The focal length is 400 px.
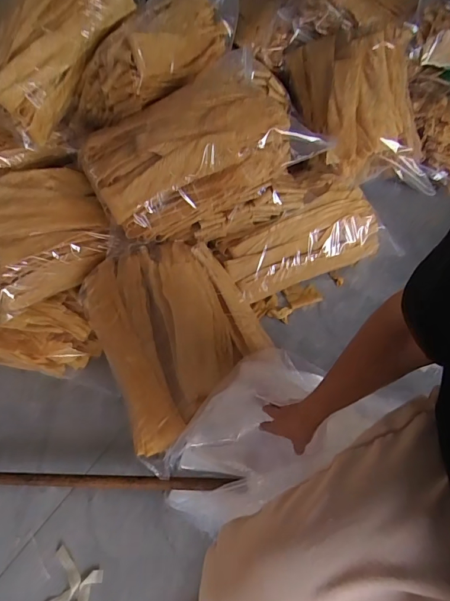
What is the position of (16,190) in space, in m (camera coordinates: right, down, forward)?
(-0.441, -0.233, 0.838)

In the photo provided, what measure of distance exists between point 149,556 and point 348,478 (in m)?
0.493

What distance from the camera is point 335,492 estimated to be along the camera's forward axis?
33.1 cm

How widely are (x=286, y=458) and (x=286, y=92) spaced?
3.105 ft

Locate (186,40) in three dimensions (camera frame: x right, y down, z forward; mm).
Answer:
(-85, -572, 871)

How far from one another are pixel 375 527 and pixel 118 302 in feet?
1.939

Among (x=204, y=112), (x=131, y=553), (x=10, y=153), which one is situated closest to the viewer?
(x=131, y=553)

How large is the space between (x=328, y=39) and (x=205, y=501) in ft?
3.790

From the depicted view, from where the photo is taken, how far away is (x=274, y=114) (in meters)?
0.782

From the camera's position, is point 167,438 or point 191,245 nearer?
point 167,438

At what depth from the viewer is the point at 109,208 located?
78.4 cm

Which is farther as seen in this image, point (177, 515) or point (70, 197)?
point (70, 197)

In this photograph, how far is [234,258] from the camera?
94.1 centimetres

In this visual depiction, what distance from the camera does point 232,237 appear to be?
96.0 centimetres

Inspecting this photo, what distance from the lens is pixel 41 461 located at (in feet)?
2.460

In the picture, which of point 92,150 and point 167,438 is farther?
point 92,150

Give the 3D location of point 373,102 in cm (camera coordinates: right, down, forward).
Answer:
(36.6, -48.5, 97.0)

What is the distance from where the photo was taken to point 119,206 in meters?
0.776

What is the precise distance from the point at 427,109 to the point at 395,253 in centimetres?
42.5

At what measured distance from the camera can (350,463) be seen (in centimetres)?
37.7

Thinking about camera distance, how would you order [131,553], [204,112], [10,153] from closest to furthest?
1. [131,553]
2. [204,112]
3. [10,153]

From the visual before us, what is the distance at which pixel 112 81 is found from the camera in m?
0.795

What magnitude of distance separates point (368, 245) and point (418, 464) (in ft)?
2.273
